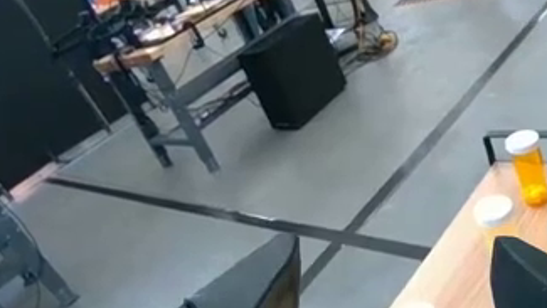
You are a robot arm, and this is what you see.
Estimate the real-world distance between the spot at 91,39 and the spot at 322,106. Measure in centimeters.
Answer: Measured in 3D, the distance from the spot at 91,39 to the spot at 322,106 is 156.1 centimeters.
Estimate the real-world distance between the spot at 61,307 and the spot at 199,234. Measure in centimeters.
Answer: Measured in 3D, the distance from the spot at 61,307 to the spot at 199,234 is 74.6 centimeters.
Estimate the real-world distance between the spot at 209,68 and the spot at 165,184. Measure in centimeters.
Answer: Measured in 3D, the distance from the spot at 209,68 to the spot at 165,184 is 81.6 centimeters.
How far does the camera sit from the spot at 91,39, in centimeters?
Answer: The camera is separated from the spot at 91,39 by 377.3 centimeters.
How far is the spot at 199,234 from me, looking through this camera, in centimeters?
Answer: From where the picture was taken, the spot at 199,234 is about 288.3 centimeters away.
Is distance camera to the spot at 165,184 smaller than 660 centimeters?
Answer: yes
